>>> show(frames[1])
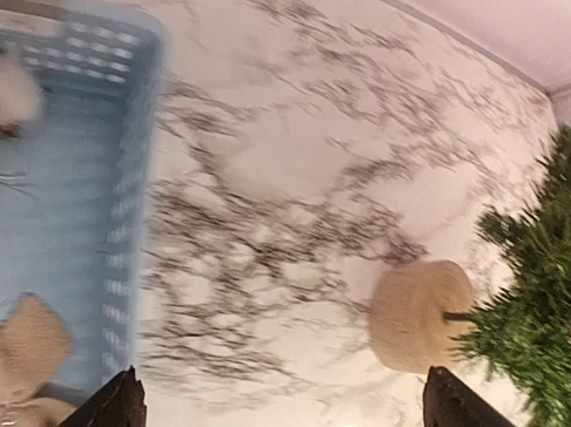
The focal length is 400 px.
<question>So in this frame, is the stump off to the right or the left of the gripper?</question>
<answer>right</answer>
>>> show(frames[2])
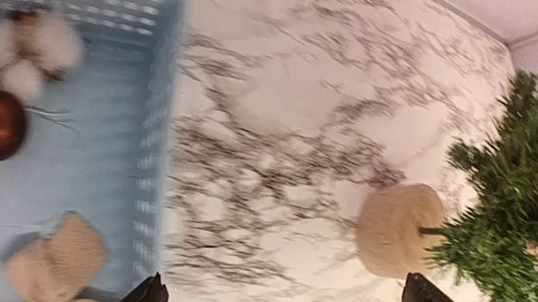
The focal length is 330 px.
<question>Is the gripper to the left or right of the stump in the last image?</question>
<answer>left</answer>
